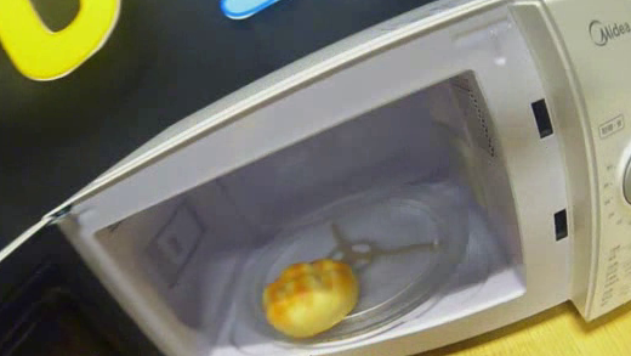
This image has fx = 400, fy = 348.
Quick one: depth of pixel (17,160)? I need it in m. Roughly is fine.
=> 0.58 m
Is the separation between pixel (299,186) and the camera under 0.3 m?
=> no
Need depth of pixel (240,6) from the camera. I need it in m. Roughly is fine.
=> 0.48 m
the depth at pixel (382,135)? I need it in m. Roughly is fine.
=> 0.46 m
What distance separates pixel (137,18) from the camera? I need it in m. Roughly is fine.
=> 0.49 m
From where this photo was taken, how far away is pixel (410,145)? I need it in m. Roughly is fine.
=> 0.46 m
Please estimate how far pixel (308,6) lies from pixel (17,160). I need it in m. Roughly is fine.
=> 0.58 m
